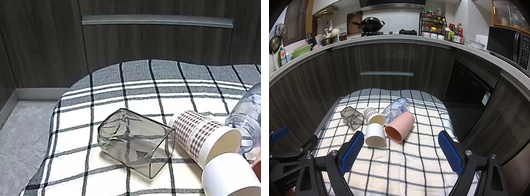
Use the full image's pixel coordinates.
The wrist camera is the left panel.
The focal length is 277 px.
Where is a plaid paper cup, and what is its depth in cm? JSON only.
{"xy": [203, 135], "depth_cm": 34.7}
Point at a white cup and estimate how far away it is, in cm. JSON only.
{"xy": [230, 187], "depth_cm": 28.4}
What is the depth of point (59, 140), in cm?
43.4
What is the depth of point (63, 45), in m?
1.107
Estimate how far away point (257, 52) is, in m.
1.005
